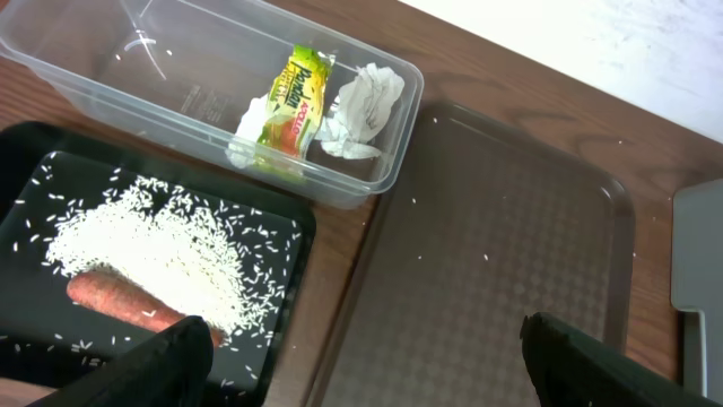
The camera sees the spot at <48, 241> at a depth of 31.8 centimetres.
The spot at <659, 41> sits deeper in the scene than the spot at <224, 158>, by 9.1 centimetres.
In camera coordinates, the spot at <458, 297> has a depth of 37.9 centimetres.
The direct distance between the spot at <482, 63> and the spot at <318, 174> works out to 31.2 centimetres.
